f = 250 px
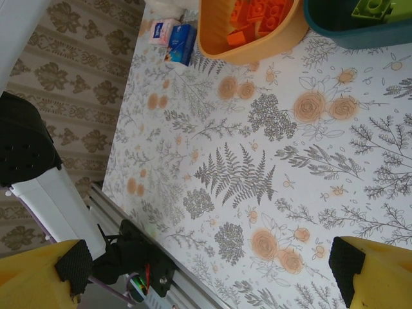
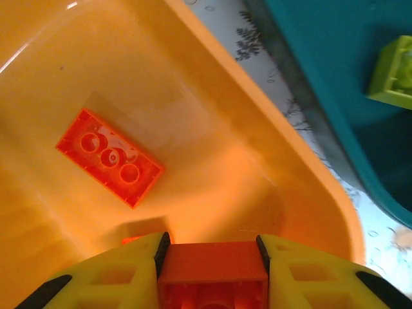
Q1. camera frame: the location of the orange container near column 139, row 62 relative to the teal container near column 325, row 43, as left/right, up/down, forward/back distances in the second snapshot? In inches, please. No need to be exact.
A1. 5 in left / 0 in down / 0 in forward

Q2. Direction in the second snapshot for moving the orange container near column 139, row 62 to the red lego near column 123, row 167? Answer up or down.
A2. down

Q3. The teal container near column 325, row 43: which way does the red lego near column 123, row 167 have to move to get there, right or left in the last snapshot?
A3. right

